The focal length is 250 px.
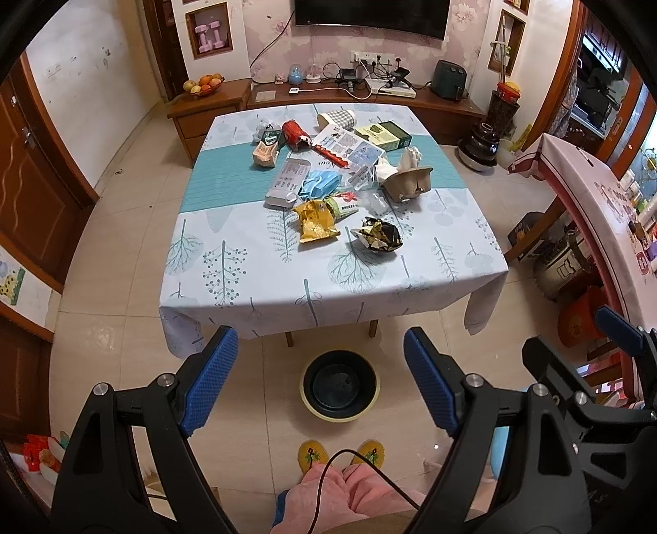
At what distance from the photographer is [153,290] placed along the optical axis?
1095 mm

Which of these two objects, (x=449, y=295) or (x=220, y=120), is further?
(x=220, y=120)

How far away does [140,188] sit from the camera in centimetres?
153.3

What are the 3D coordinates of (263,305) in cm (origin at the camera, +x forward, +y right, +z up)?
(38.1, -9.5, -6.3)

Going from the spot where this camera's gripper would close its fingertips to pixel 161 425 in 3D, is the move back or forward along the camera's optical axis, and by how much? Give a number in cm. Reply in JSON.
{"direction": "back", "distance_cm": 7.1}

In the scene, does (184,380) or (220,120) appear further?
(220,120)

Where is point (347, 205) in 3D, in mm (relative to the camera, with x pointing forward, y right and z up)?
(469, 44, 114)

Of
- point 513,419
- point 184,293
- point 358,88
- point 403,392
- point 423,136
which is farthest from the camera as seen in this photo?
point 358,88

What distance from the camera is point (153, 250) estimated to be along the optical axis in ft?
4.011

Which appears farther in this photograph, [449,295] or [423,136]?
[423,136]

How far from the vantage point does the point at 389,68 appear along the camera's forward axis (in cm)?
151.2

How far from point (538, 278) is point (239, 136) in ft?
5.459

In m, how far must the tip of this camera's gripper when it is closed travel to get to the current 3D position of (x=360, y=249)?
0.310

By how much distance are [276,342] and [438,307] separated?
2.346 feet

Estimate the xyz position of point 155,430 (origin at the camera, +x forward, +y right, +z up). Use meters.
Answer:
(0.057, -0.057, -0.056)

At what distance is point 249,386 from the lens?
0.903 m

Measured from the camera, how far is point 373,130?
58.4 centimetres

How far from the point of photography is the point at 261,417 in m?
0.836

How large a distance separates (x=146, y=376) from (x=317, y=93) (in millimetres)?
1935

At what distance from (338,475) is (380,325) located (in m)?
0.649

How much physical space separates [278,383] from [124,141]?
2699 millimetres

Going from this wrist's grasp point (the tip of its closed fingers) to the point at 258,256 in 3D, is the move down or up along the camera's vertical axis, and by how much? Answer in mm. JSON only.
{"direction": "up", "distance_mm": 50}

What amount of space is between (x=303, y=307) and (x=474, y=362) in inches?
36.81

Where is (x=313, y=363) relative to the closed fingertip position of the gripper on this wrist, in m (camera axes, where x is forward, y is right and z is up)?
(0.644, -0.034, -0.282)

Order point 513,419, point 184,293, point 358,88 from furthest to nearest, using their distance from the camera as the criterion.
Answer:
point 358,88 > point 184,293 > point 513,419

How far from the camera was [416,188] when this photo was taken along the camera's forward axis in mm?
442

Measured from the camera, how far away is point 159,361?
0.916m
